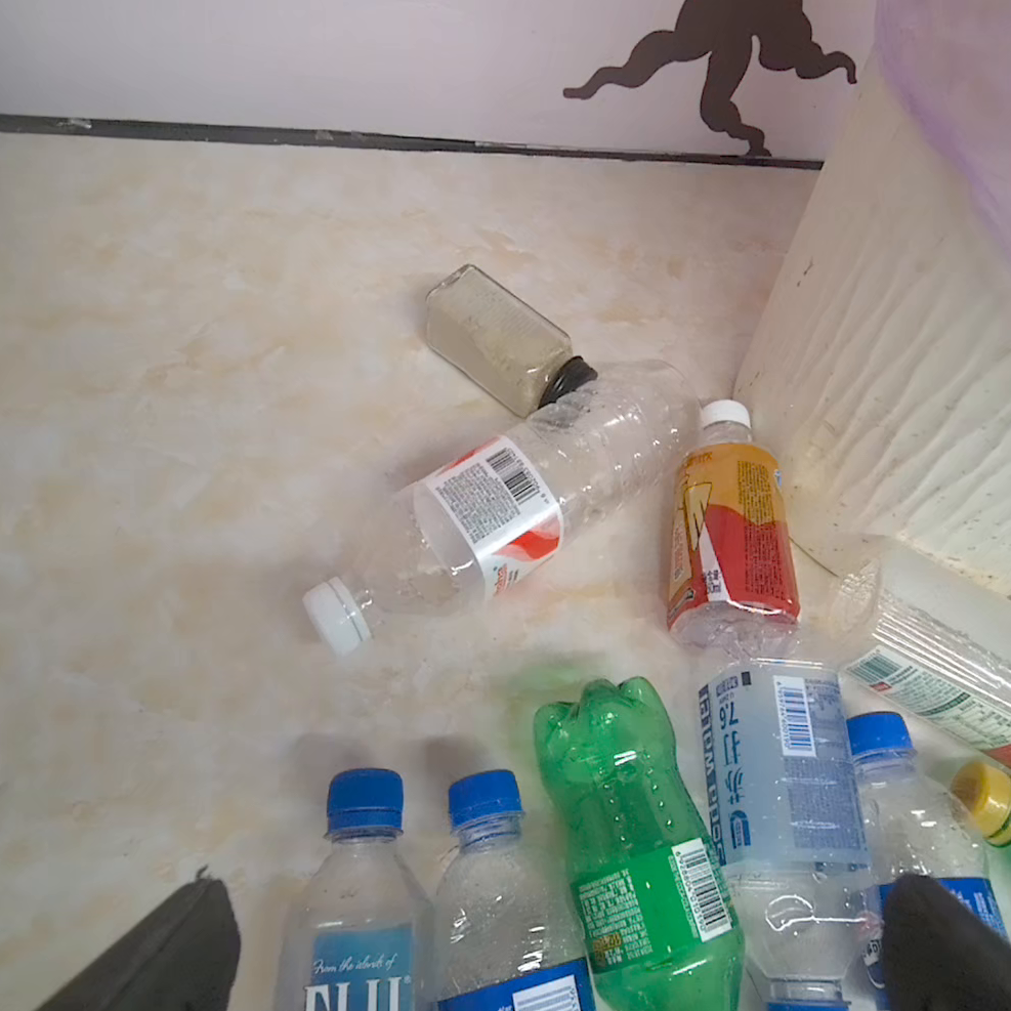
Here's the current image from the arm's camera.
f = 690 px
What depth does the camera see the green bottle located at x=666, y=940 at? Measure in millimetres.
248
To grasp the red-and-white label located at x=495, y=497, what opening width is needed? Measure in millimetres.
45
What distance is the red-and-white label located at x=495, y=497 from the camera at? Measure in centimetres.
31.9
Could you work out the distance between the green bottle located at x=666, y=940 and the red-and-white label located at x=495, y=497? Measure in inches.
7.2
